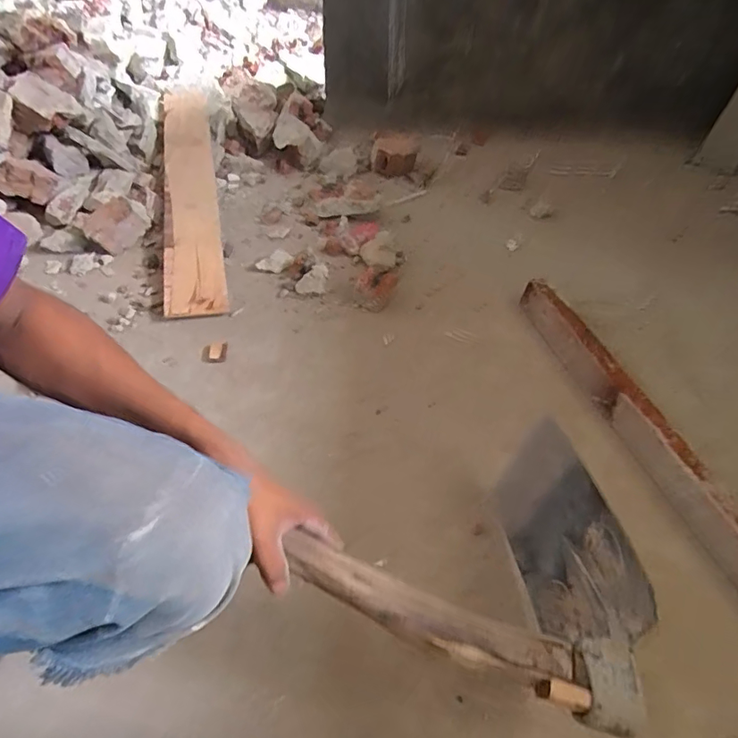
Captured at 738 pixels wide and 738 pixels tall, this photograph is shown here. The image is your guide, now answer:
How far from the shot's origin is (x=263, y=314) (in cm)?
83.5

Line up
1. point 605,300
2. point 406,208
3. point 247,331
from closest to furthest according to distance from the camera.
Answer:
1. point 247,331
2. point 605,300
3. point 406,208

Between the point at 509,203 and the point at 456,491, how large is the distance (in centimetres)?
72.7

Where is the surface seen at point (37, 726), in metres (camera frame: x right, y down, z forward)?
(-0.314, 0.339, 0.472)

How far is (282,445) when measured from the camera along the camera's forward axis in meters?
0.65

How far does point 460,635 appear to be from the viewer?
39.8 cm

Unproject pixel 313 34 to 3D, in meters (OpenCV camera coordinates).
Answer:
(-0.196, -1.172, 1.744)

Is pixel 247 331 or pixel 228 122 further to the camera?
pixel 228 122

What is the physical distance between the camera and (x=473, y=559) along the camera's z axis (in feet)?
1.91

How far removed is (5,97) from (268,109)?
1.791 ft

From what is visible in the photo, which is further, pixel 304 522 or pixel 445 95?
pixel 445 95

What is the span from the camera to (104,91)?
1.08 metres

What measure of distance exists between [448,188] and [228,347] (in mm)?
599

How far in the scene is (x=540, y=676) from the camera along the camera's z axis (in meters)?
0.39

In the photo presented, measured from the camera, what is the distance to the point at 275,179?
3.628 feet

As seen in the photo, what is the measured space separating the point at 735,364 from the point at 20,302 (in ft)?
3.02

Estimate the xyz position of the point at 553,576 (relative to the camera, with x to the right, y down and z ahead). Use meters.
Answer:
(0.192, 0.216, 0.519)

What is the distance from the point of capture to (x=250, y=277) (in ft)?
2.96

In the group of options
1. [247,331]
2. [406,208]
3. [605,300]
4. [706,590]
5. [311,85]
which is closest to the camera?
[706,590]

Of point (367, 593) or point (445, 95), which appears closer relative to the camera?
point (367, 593)

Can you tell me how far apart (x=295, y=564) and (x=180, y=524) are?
159mm

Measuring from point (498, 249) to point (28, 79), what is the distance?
3.202 ft

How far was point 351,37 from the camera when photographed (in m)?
1.17
